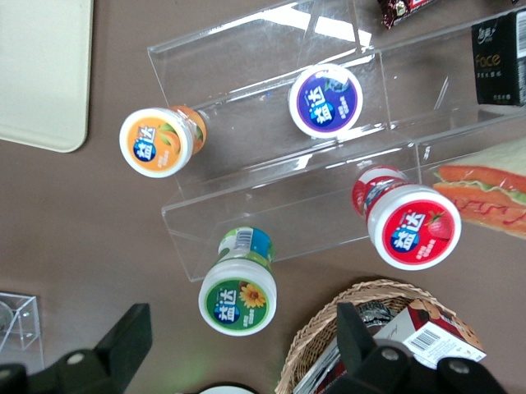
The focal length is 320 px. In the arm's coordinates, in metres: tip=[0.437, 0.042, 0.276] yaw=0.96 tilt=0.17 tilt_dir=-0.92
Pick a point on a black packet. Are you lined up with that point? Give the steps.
Black packet: pixel (499, 37)
Spot straight below the gripper: (264, 211)
Gap right in the picture ≈ 0.195 m
Gap up in the picture ≈ 0.143 m
Picture right, in the arm's axes = (cos(yaw), sin(yaw)) = (cos(0.96), sin(0.96)) = (0.574, 0.819)
Picture up, in the arm's axes = (-sin(yaw), cos(yaw)) = (-0.819, 0.574)
Move = gap right × picture right + gap up × picture up = 0.195 × (0.574, 0.819) + 0.143 × (-0.819, 0.574) = (-0.005, 0.242) m
New position = tip + move = (0.437, 0.042) + (-0.005, 0.242) = (0.432, 0.284) m
Distance to move = √((-0.005)² + 0.242²) = 0.242 m
Lined up (within 0.02 m)? 0.242 ≥ 0.02, so no
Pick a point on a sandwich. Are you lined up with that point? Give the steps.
Sandwich: pixel (485, 182)
Spot straight below the gripper: (264, 211)
Gap right in the picture ≈ 0.165 m
Gap up in the picture ≈ 0.036 m
Picture right, in the arm's axes = (cos(yaw), sin(yaw)) = (cos(0.96), sin(0.96)) = (0.574, 0.819)
Picture up, in the arm's axes = (-sin(yaw), cos(yaw)) = (-0.819, 0.574)
Move = gap right × picture right + gap up × picture up = 0.165 × (0.574, 0.819) + 0.036 × (-0.819, 0.574) = (0.065, 0.156) m
New position = tip + move = (0.437, 0.042) + (0.065, 0.156) = (0.502, 0.198) m
Distance to move = √(0.065² + 0.156²) = 0.169 m
Lined up (within 0.02 m)? 0.169 ≥ 0.02, so no
